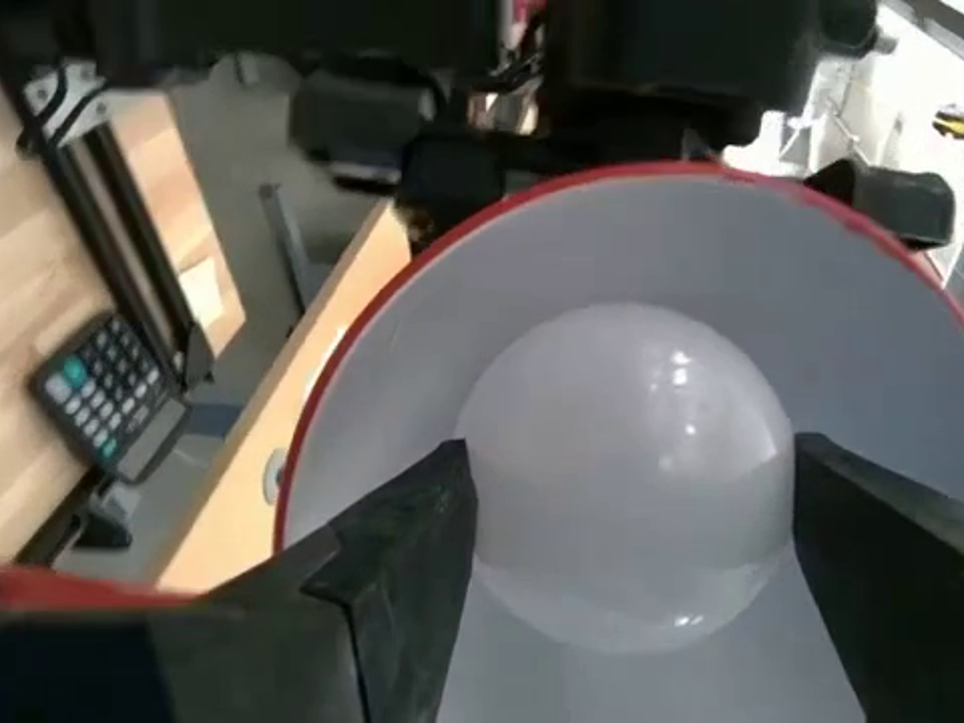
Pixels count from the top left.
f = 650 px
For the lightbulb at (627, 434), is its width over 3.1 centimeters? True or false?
true
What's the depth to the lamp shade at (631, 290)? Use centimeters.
10.5 centimeters
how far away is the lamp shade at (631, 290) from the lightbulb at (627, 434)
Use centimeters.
2.5 centimeters
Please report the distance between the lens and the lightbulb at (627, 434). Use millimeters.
94 millimeters
